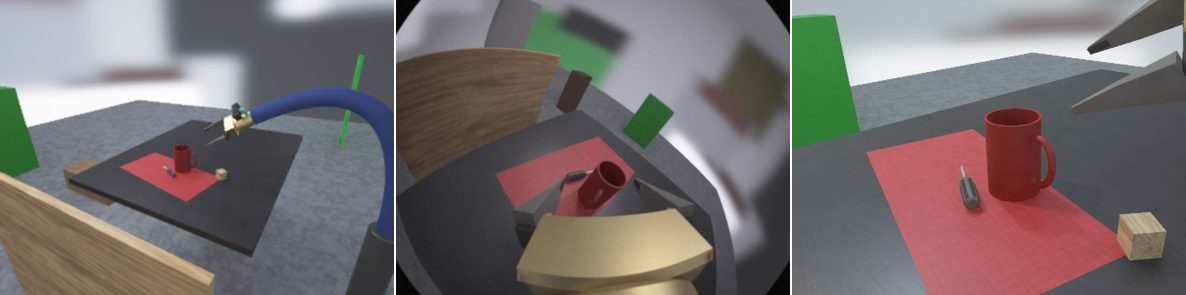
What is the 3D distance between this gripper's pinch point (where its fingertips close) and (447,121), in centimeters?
60.4

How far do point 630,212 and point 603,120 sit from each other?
2542 millimetres

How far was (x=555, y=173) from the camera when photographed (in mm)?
363

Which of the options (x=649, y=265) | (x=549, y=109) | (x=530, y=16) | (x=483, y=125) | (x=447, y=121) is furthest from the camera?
(x=549, y=109)

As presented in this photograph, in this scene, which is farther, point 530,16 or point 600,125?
point 530,16

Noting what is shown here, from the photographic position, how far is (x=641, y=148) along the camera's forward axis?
273.7 centimetres

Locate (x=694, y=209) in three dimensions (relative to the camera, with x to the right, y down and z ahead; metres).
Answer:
(0.549, 0.333, 0.570)

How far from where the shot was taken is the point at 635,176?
526 mm

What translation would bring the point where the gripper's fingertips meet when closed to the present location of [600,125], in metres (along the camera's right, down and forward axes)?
(0.027, -0.146, 0.529)

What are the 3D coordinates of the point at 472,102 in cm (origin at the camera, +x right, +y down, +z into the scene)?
(-48.0, -18.1, 39.8)

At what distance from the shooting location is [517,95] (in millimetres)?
610

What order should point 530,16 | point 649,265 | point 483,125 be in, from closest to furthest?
point 649,265 → point 483,125 → point 530,16

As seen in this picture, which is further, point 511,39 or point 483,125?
point 511,39

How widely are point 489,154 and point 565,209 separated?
23.7 centimetres

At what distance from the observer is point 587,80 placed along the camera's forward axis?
2127mm

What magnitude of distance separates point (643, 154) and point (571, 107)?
1.608 meters

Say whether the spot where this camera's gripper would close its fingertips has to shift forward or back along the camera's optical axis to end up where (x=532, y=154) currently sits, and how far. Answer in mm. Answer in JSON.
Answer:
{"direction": "forward", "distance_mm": 206}

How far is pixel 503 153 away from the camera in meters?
0.320

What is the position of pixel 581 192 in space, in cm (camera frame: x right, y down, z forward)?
(-2.6, 11.0, 32.9)

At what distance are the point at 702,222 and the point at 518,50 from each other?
1193 millimetres

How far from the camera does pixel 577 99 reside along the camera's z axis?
91.37 inches

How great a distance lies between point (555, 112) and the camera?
217.0cm

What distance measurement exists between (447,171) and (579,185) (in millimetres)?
346

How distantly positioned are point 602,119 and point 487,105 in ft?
8.162

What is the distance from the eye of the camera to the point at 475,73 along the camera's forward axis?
0.332 metres

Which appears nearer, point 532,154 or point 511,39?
point 532,154
